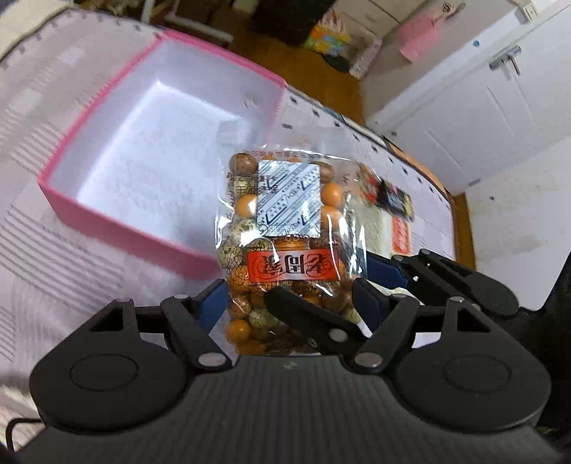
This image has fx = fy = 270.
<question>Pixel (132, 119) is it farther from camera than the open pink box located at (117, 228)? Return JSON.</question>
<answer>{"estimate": true}</answer>
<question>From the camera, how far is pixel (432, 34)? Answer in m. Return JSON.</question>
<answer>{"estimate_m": 0.973}</answer>
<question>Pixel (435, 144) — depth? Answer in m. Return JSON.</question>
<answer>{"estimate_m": 1.411}</answer>
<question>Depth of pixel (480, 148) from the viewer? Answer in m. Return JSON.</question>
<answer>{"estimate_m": 1.319}</answer>
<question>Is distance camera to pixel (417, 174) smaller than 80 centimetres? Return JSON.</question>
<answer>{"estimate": true}</answer>
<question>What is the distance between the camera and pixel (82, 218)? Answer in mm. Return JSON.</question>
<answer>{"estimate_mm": 199}</answer>
